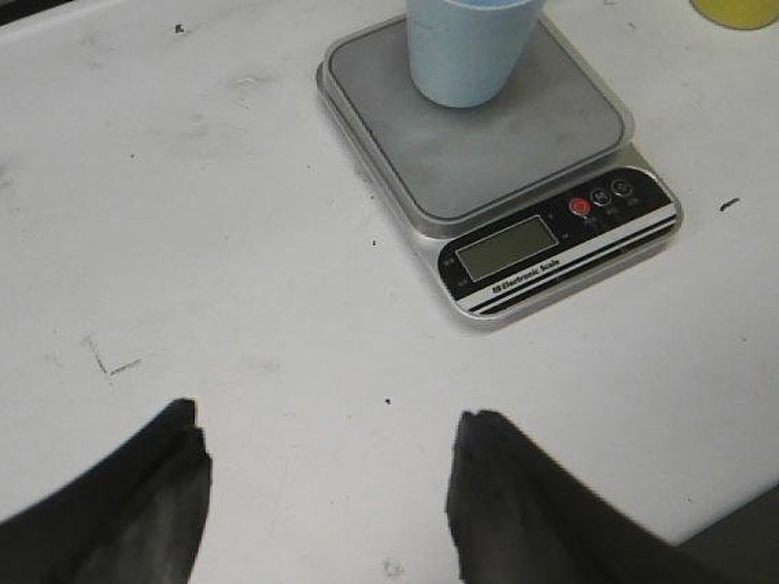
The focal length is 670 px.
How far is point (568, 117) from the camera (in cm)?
39.0
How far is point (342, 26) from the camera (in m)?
0.472
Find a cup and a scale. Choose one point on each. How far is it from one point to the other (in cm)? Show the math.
Cup: at (466, 44), depth ≈ 33.6 cm
Scale: at (521, 195), depth ≈ 37.1 cm
Gap in the image plane ≈ 7.9 cm
Depth gap = 37.1 − 33.6 = 3.5 cm
Total distance = √(gap in the image plane² + depth gap²) = √(7.9² + 3.5²) = 8.6 cm
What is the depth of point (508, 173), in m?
0.374
